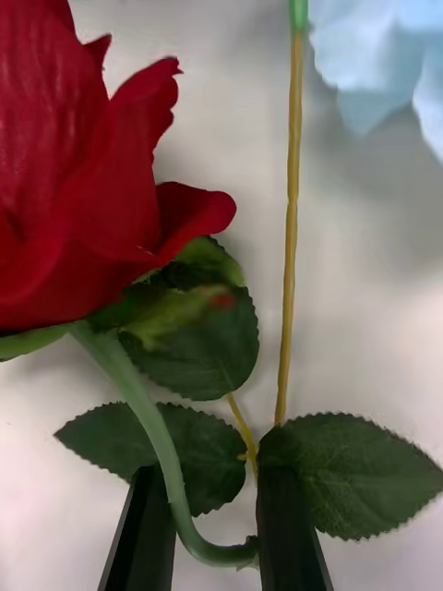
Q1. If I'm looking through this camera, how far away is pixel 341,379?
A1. 0.121 m.

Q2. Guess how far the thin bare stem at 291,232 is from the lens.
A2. Estimated at 0.117 m.

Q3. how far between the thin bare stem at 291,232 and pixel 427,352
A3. Roughly 0.063 m.

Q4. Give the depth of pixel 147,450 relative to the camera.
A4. 0.098 m or so.

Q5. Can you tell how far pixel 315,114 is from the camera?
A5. It's about 0.117 m away.

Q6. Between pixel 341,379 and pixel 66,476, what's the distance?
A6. The distance is about 0.094 m.

